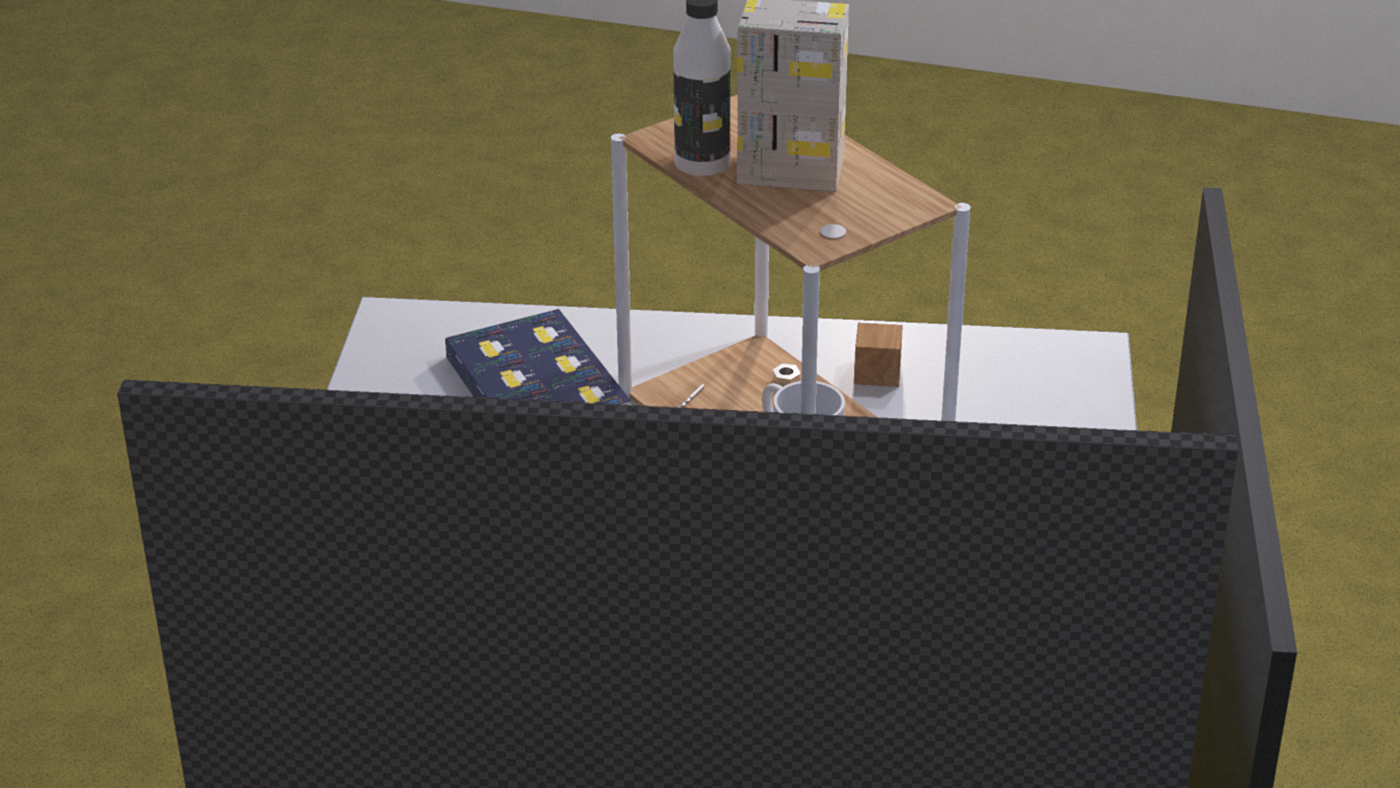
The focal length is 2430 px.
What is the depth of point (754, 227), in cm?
227.6
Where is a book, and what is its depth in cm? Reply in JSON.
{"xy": [532, 362], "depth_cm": 260.3}
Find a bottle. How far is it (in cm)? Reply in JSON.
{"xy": [702, 92], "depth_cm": 230.3}
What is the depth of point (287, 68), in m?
5.004
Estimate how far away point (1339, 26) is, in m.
4.708
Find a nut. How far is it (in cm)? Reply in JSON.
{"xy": [785, 375], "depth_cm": 261.0}
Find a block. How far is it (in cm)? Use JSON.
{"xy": [878, 354], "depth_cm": 258.5}
